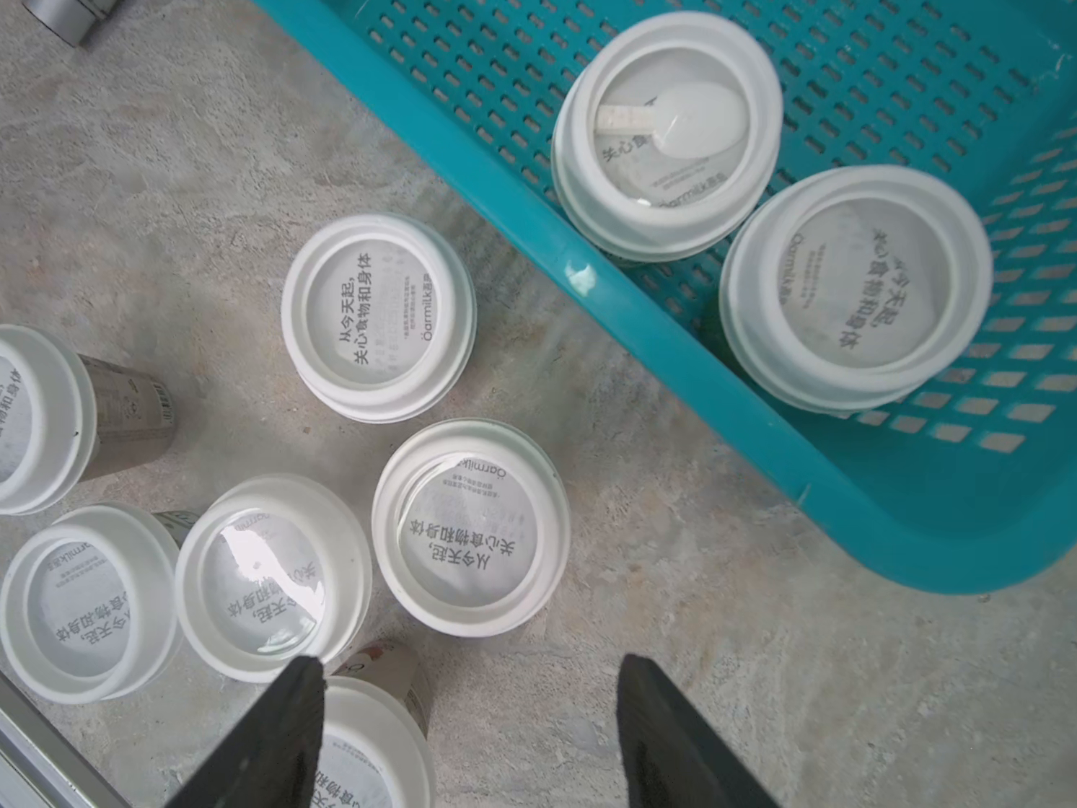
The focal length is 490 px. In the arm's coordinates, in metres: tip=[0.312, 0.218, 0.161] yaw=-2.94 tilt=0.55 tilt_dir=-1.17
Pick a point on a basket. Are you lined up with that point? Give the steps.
Basket: at (983, 63)
Spot straight below the gripper: (501, 566)
Gap right in the picture ≈ 0.213 m
Gap up in the picture ≈ 0.200 m
Picture right, in the arm's axes = (cos(yaw), sin(yaw)) = (cos(-2.94), sin(-2.94)) = (-0.980, -0.200)
Picture up, in the arm's axes = (-sin(yaw), cos(yaw)) = (0.200, -0.980)
Move = gap right × picture right + gap up × picture up = 0.213 × (-0.980, -0.200) + 0.200 × (0.200, -0.980) = (-0.169, -0.239) m
New position = tip + move = (0.312, 0.218) + (-0.169, -0.239) = (0.143, -0.021) m
Length of the move = √((-0.169)² + (-0.239)²) = 0.293 m
Lined up (within 0.02 m)? 0.293 ≥ 0.02, so no
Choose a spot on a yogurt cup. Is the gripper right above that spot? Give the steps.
Yogurt cup: at (26, 418)
Spot straight below the gripper: (501, 566)
Gap right in the picture ≈ -0.189 m
Gap up in the picture ≈ 0.048 m
Picture right, in the arm's axes = (cos(yaw), sin(yaw)) = (cos(-2.94), sin(-2.94)) = (-0.980, -0.200)
Picture up, in the arm's axes = (-sin(yaw), cos(yaw)) = (0.200, -0.980)
Move = gap right × picture right + gap up × picture up = -0.189 × (-0.980, -0.200) + 0.048 × (0.200, -0.980) = (0.195, -0.009) m
New position = tip + move = (0.312, 0.218) + (0.195, -0.009) = (0.507, 0.209) m
Length of the move = √(0.195² + (-0.009)²) = 0.195 m
Lined up (within 0.02 m)? 0.195 ≥ 0.02, so no
